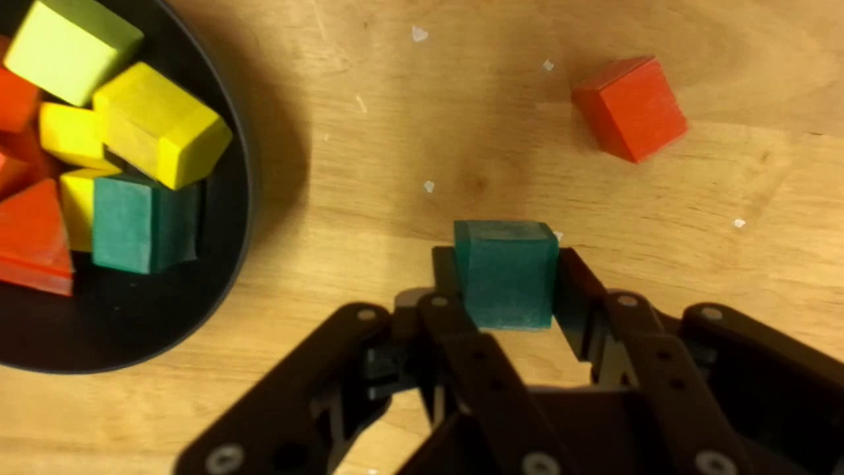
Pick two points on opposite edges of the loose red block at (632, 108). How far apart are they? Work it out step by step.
Actual span ≈ 4.3 cm
Edges: (591, 133), (669, 86)
Span in pixels = sqrt((669 - 591)^2 + (133 - 86)^2) = 91 px
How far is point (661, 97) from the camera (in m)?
0.198
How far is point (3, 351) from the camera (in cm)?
20.8
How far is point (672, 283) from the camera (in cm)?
26.6
